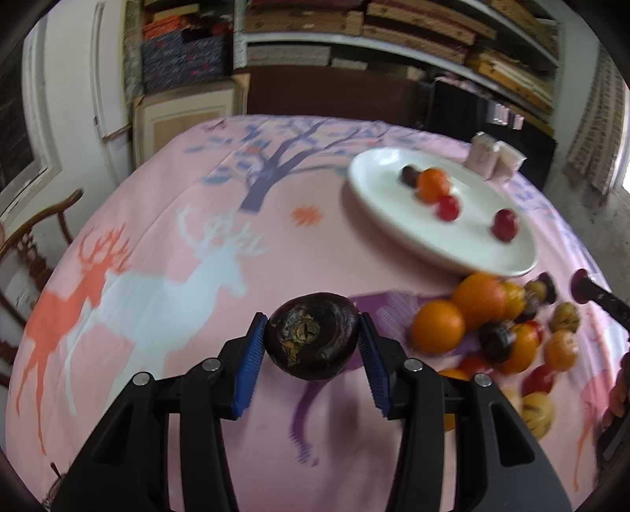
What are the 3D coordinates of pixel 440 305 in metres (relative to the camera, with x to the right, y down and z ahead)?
(0.084, 0.030, 0.141)

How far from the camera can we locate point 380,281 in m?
0.189

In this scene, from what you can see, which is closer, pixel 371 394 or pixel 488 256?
pixel 371 394

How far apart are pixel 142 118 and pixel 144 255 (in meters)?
1.240

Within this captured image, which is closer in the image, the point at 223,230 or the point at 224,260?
the point at 224,260

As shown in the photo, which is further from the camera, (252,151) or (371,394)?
(252,151)

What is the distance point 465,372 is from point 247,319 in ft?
0.482

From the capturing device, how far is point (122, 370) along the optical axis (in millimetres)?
110

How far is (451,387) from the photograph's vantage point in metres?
0.067

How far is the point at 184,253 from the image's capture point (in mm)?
189

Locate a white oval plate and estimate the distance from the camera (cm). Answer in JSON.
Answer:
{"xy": [394, 221], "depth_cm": 18.4}

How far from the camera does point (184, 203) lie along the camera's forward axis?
238 mm

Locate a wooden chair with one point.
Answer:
(39, 269)

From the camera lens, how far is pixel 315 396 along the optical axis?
0.126 m

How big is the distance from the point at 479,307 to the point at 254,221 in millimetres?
208

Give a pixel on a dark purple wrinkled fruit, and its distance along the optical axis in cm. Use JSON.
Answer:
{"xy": [313, 339], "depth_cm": 10.2}

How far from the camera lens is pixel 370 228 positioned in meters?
0.235

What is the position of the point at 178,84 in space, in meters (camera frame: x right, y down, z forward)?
(-0.711, -0.940, 0.895)

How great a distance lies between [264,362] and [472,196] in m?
0.352

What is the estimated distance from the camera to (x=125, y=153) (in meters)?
0.946
